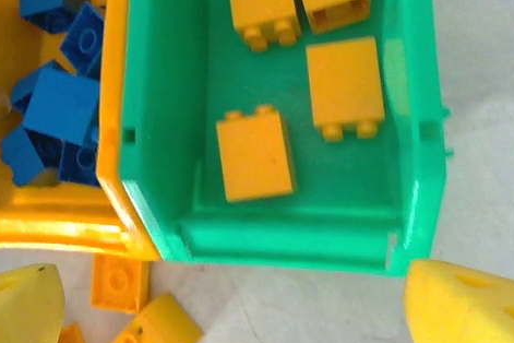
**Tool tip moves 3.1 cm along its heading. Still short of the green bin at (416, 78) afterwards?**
yep

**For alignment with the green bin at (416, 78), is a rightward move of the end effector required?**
yep

